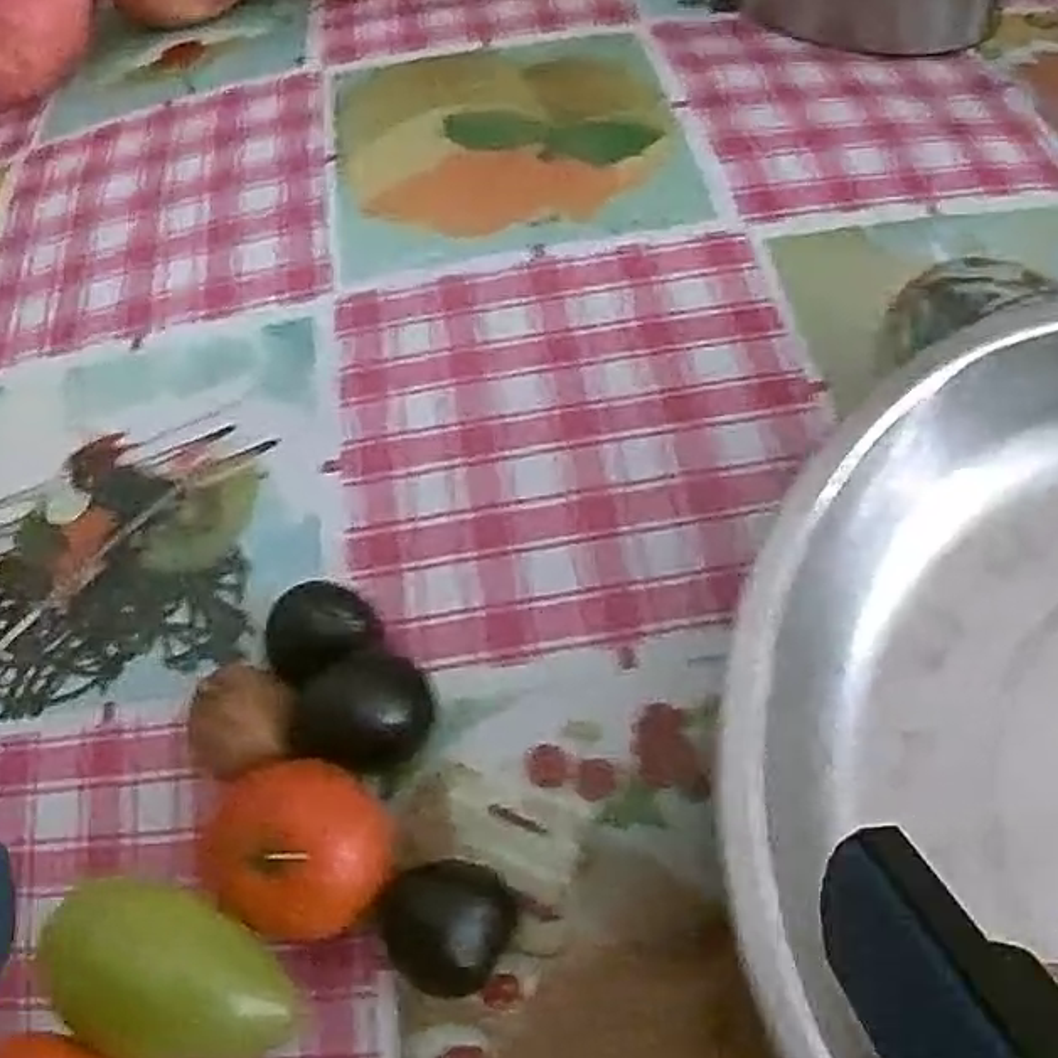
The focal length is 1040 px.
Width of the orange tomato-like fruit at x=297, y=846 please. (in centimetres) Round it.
3 cm.

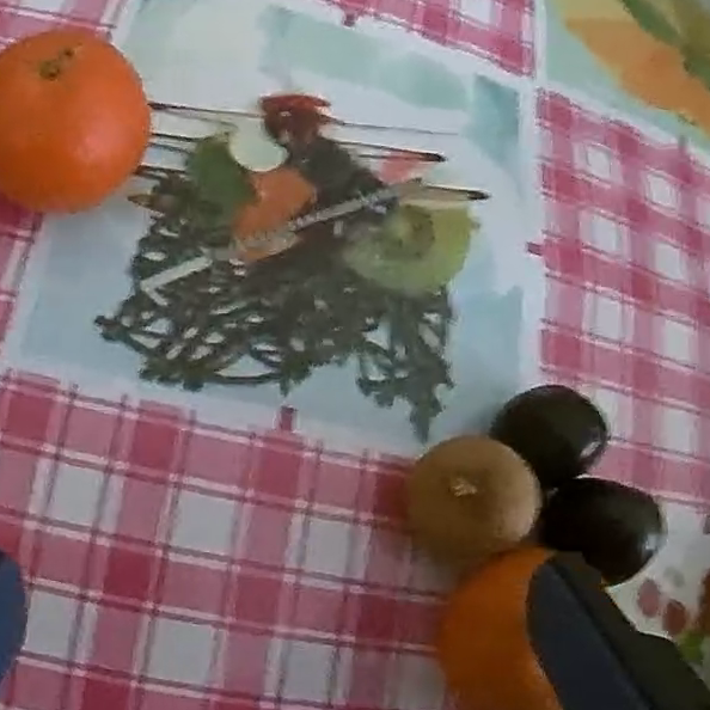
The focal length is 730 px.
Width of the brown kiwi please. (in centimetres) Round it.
3 cm.

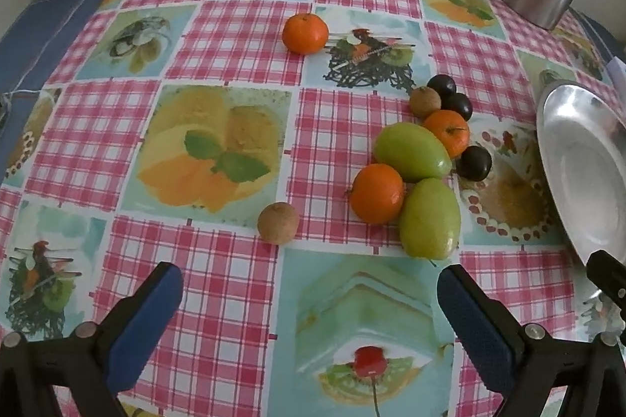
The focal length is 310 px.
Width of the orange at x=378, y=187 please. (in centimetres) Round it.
3 cm.

